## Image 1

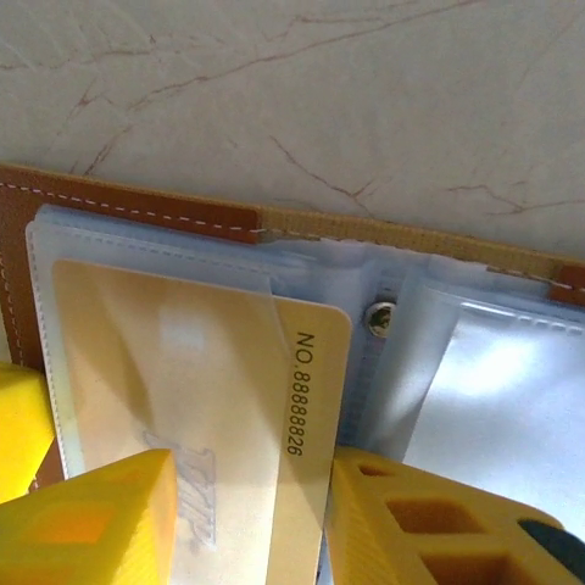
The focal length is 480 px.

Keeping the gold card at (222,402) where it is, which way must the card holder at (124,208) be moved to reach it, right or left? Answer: Right
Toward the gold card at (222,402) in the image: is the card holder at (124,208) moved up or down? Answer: Down
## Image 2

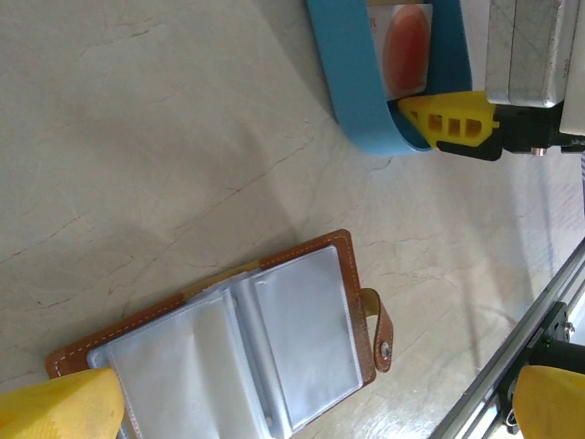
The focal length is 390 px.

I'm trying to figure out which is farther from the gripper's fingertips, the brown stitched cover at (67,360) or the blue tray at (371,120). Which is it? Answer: The blue tray
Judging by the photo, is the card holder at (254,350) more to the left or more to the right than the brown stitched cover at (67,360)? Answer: Right
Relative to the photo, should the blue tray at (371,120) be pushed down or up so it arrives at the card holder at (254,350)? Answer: Down
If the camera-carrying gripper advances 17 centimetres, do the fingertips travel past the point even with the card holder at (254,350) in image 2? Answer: Yes
